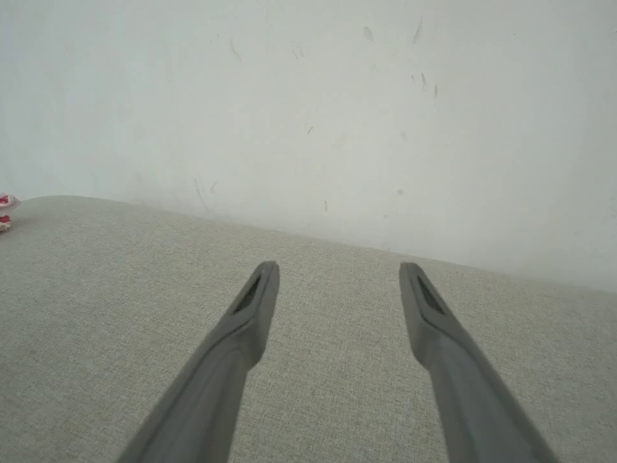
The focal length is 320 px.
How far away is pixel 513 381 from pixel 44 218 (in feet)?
2.098

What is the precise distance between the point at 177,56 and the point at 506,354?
610 millimetres

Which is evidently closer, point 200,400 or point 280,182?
point 200,400

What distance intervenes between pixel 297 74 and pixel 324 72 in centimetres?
4.2

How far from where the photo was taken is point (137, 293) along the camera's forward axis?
1.080 ft

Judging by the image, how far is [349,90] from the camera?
1.499ft

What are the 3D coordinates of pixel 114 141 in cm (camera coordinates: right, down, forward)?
(-38.6, -17.9, 67.5)

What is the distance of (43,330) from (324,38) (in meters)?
0.457

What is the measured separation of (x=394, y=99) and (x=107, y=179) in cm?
63.9

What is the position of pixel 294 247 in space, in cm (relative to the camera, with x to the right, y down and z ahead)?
(-1.9, 2.2, 42.6)

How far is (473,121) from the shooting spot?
1.347 ft

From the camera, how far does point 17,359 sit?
261mm

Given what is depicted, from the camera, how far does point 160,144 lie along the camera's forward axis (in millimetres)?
634

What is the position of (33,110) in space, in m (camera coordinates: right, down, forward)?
(-0.581, -0.255, 0.717)

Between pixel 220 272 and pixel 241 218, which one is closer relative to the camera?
pixel 220 272

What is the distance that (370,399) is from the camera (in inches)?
8.58

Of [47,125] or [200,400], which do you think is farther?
[47,125]

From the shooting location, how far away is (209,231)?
1.529 feet

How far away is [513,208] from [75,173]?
90.1 cm

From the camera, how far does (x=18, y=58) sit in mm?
665

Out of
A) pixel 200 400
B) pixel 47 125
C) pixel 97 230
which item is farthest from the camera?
pixel 47 125

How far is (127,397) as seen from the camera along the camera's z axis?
0.228m

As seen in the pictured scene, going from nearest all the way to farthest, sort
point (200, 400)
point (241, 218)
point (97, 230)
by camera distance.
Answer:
point (200, 400) → point (97, 230) → point (241, 218)
